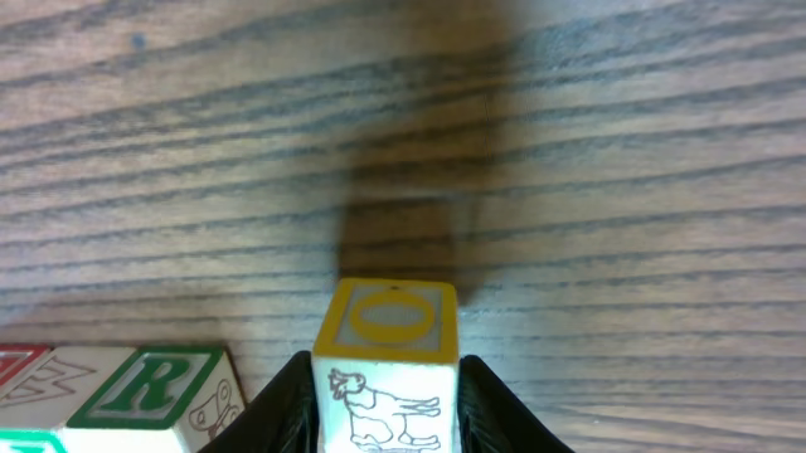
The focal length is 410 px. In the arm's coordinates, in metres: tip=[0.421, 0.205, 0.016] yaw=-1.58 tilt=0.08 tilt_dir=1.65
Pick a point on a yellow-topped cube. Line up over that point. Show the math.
Yellow-topped cube: at (383, 330)
Going straight down, the gripper lands at: (398, 374)
Gap right in the image ≈ -0.003 m
Gap up in the image ≈ 0.015 m
Image right, in the arm's axes = (cos(yaw), sin(yaw)) = (cos(-1.58), sin(-1.58)) = (-0.009, -1.000)
Image up, in the arm's axes = (-sin(yaw), cos(yaw)) = (1.000, -0.009)
Move = gap right × image right + gap up × image up = -0.003 × (-0.009, -1.000) + 0.015 × (1.000, -0.009) = (0.015, 0.003) m
Target = tip + move = (0.421, 0.205) + (0.015, 0.003) = (0.436, 0.208) m
Length of the move = √(0.015² + 0.003²) = 0.015 m
Already lined up (within 0.02 m)? 0.015 < 0.02, so yes
